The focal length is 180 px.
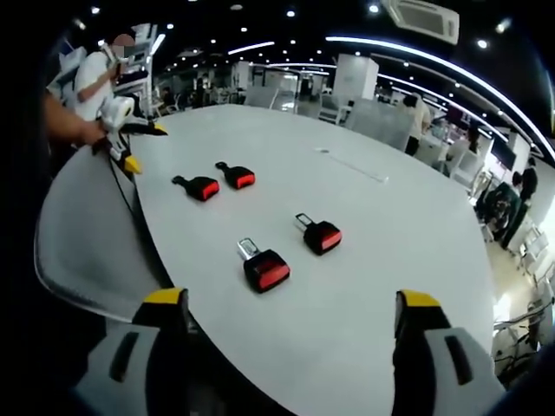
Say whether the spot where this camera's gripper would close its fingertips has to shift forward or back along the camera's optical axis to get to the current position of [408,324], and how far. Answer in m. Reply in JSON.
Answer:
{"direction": "back", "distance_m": 0.068}

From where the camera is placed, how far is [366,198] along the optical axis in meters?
0.421

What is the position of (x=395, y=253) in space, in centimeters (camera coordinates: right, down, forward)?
(20.7, 7.7, 28.9)

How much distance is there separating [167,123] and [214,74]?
566.1 centimetres

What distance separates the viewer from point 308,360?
0.507ft

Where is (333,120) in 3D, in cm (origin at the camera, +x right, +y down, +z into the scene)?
(88.3, -163.3, 291.3)

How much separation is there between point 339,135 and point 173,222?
0.900 meters

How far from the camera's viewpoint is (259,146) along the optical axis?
629mm

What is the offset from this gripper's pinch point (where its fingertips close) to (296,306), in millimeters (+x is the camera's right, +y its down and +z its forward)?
(11, 57, 84)

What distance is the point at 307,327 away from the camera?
7.40 inches

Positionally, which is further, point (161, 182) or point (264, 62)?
point (264, 62)

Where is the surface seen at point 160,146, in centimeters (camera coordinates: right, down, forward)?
(-52.4, -28.2, 61.6)

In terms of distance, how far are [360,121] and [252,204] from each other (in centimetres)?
108.8

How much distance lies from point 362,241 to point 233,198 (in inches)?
10.39

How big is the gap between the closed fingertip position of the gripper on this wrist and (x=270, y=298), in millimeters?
103

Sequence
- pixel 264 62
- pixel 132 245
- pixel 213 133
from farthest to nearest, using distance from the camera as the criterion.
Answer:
pixel 264 62, pixel 213 133, pixel 132 245

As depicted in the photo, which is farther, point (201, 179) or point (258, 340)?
point (201, 179)

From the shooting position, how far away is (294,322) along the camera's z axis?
192mm

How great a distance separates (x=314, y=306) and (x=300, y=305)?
1.8cm

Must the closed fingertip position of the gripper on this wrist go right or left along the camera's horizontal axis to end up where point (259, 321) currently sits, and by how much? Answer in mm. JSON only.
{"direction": "left", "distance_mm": 33}

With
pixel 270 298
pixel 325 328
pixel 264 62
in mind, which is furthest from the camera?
pixel 264 62

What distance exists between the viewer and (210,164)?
1.594 ft

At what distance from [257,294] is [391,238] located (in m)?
0.273

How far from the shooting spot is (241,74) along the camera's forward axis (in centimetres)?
489.0

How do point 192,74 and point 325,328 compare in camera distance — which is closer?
point 325,328

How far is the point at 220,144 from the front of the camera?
624 millimetres

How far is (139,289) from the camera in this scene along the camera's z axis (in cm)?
18.9
